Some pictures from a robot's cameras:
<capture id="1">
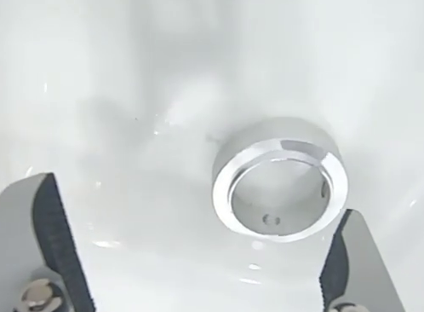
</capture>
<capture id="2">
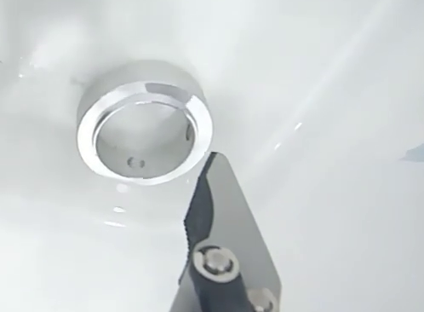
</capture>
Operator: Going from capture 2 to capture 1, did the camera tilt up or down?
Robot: Up
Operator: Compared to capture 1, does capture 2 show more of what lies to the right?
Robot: Yes
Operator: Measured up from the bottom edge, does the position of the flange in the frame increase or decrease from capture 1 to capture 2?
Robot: Increase
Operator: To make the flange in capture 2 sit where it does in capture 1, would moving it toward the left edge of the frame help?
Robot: No
